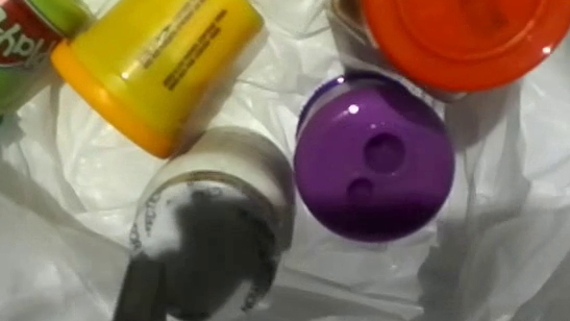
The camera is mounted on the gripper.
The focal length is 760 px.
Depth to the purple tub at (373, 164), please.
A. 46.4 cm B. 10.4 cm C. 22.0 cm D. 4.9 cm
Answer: C.
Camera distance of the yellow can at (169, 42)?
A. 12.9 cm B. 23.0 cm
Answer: B.
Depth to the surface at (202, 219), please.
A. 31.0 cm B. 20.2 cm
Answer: B.
